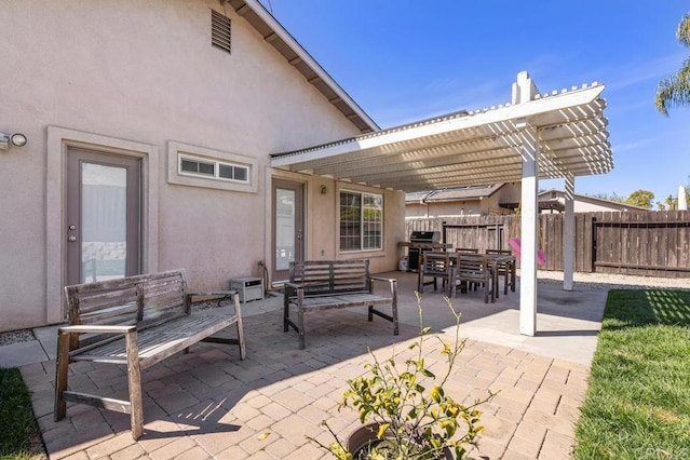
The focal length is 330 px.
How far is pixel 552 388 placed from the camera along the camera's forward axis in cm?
280

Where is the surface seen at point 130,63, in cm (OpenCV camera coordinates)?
(-334, -259, 518)

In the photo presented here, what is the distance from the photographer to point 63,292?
4509mm

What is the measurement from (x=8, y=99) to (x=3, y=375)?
133 inches

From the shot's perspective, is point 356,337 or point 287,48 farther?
point 287,48

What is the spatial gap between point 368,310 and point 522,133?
316cm

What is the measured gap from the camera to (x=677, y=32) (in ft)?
36.8

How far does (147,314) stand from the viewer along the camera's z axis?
10.2 feet

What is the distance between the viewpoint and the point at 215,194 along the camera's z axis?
242 inches

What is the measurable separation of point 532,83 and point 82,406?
5.51 metres

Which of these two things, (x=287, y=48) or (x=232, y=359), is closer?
(x=232, y=359)

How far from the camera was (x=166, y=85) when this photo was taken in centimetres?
561

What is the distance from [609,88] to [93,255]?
682cm

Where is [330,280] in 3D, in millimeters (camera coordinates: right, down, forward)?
(-189, 683, 4526)

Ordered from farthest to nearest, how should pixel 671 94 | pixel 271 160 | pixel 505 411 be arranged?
pixel 671 94, pixel 271 160, pixel 505 411

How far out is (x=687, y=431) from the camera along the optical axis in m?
2.11

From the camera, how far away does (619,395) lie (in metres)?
2.59

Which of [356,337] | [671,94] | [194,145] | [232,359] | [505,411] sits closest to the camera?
[505,411]

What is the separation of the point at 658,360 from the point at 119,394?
4.91 meters

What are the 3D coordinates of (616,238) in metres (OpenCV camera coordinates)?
(8.36, 0.25, 10.28)

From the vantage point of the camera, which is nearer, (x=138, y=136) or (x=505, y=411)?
(x=505, y=411)

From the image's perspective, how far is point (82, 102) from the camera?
185 inches

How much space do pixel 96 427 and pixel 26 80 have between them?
4.53 meters
